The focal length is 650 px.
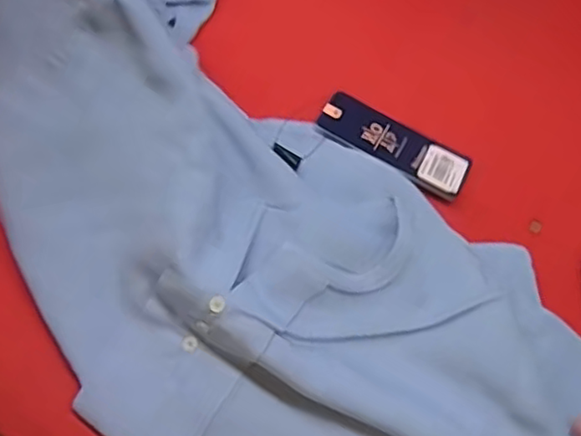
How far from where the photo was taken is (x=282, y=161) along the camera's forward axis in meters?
0.483

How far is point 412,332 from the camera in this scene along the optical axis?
44.9 cm

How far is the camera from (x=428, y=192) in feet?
1.626

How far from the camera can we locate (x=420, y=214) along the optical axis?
48.1cm

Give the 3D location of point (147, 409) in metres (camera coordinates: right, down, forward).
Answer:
(-0.097, 0.130, 0.439)

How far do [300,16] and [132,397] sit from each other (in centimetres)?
33.7

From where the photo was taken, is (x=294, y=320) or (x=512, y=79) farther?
(x=512, y=79)

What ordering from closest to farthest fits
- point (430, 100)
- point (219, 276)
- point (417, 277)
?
point (219, 276) → point (417, 277) → point (430, 100)

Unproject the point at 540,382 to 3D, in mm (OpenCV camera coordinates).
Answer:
(165, 108, 433)

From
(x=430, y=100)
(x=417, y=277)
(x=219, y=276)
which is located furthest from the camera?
(x=430, y=100)

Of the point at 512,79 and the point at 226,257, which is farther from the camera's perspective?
the point at 512,79

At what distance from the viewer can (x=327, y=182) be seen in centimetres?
48.2

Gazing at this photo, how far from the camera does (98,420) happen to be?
0.432m

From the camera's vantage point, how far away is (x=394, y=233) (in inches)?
18.37

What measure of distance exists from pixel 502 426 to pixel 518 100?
0.856ft

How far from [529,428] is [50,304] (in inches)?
13.05

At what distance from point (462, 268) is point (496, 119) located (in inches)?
5.59

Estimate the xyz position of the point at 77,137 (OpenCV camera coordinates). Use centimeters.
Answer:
(-14.5, -5.5, 43.8)

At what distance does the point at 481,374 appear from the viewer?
441mm

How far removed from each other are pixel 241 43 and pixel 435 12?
0.570ft

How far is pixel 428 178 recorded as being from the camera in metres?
0.498

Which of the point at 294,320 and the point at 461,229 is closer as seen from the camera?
the point at 294,320

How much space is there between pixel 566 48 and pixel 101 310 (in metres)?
0.428
